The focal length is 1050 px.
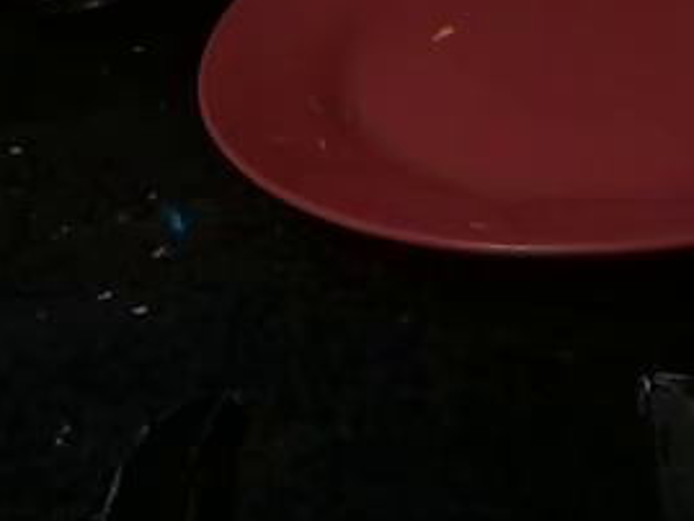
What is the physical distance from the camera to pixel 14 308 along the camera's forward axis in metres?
0.232

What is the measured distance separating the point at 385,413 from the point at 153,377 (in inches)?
1.95

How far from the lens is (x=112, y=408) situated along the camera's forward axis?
195 millimetres

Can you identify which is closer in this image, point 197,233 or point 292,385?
point 292,385

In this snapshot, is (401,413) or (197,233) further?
(197,233)

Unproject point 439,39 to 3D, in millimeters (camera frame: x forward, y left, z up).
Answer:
(284, -25, 60)

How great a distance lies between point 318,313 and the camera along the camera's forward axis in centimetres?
20.1

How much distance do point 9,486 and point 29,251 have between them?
0.080 meters

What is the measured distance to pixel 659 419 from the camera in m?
0.104

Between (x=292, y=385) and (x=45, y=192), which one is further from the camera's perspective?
(x=45, y=192)

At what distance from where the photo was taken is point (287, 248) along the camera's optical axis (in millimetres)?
222

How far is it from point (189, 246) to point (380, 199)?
46mm

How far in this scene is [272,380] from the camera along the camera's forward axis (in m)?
0.188

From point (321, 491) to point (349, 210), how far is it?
0.062 metres

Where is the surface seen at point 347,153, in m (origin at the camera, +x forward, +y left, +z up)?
(0.245, 0.000, 0.025)

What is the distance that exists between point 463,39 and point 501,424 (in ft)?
0.472

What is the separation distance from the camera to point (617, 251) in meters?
0.175

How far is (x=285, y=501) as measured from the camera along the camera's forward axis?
163 millimetres

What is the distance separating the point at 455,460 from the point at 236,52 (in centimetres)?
15.4

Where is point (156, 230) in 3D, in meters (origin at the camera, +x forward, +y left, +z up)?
(0.243, 0.045, 0.007)

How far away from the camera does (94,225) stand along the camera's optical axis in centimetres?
25.3
